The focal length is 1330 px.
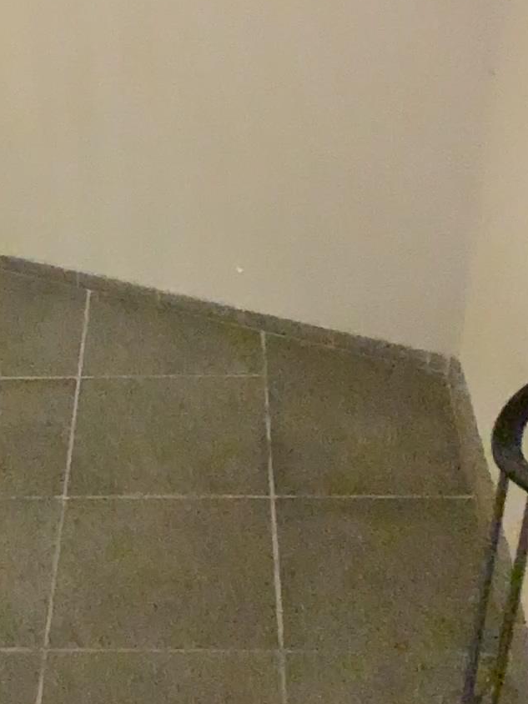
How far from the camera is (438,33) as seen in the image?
139 inches

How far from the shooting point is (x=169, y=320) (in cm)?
431

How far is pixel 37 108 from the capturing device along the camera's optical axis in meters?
4.13

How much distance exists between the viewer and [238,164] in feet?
13.1

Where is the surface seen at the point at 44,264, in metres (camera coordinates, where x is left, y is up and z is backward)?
(0.75, 0.30, -4.51)

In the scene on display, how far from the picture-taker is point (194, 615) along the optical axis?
10.9 feet

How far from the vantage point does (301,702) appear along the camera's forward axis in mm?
3110

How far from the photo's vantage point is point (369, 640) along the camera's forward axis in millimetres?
3269

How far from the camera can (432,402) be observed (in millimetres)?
3990

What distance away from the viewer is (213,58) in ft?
12.5
